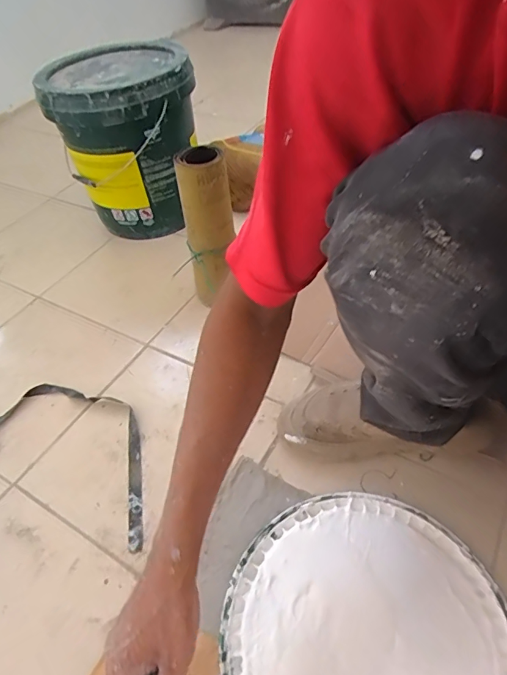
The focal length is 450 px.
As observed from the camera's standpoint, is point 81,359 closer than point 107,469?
No

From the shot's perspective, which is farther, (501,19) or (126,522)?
(126,522)

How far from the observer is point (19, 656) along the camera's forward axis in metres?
0.501

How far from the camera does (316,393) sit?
65.2 cm

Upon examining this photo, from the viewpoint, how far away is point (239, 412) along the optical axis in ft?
1.381

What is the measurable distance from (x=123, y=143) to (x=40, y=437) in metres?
0.555

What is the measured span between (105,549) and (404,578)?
0.365m

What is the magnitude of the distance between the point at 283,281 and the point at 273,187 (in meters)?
0.077

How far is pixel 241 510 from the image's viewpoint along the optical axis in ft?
1.929

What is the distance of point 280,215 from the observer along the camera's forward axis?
0.334m

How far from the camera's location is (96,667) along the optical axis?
47.8 centimetres

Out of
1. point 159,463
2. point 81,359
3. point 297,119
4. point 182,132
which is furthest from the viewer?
point 182,132

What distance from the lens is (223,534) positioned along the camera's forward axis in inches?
22.31

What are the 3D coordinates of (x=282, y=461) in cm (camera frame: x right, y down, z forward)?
(4.1, 17.4, 62.9)

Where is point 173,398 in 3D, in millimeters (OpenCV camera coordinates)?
(-128, 98, 713)

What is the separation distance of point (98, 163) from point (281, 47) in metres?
0.717

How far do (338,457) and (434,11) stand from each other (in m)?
0.522

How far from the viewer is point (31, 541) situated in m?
0.581

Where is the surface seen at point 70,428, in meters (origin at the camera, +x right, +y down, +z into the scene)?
(-0.292, 0.145, 0.713)

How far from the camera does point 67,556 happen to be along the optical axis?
56.5 centimetres

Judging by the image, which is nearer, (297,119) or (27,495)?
(297,119)

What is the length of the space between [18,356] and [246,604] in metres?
0.587

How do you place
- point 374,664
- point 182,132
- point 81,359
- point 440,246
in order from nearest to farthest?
point 440,246 < point 374,664 < point 81,359 < point 182,132
